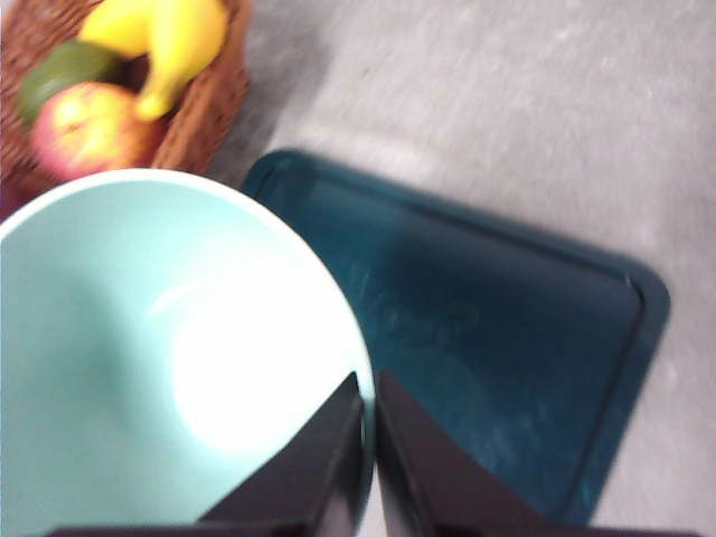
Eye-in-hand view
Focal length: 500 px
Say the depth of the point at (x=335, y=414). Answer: Depth: 0.098 metres.
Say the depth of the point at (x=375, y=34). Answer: Depth: 0.355 metres.
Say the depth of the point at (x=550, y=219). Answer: Depth: 0.295 metres.
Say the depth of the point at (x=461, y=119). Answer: Depth: 0.324 metres.
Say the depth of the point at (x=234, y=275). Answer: Depth: 0.165 metres.
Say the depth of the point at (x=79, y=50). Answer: Depth: 0.335 metres.
